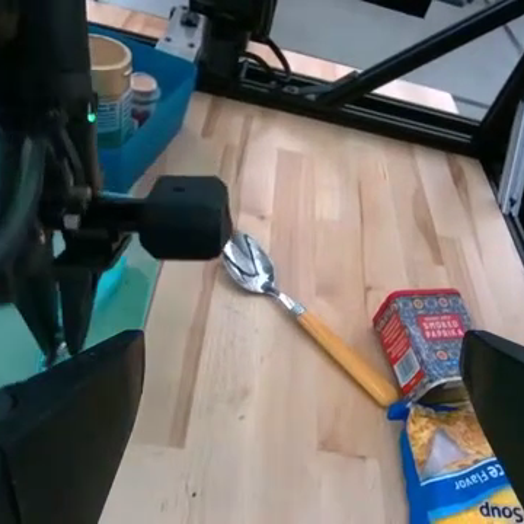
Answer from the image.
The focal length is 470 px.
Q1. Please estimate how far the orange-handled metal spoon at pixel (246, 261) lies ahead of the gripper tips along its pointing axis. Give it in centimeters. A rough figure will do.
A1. 27 cm

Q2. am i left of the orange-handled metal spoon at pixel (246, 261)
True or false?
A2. false

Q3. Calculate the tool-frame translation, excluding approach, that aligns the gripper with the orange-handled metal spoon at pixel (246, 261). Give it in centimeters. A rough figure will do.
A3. left 3 cm, then down 7 cm

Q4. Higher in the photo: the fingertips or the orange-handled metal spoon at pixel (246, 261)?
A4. the orange-handled metal spoon at pixel (246, 261)

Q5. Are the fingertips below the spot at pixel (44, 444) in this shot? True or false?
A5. false

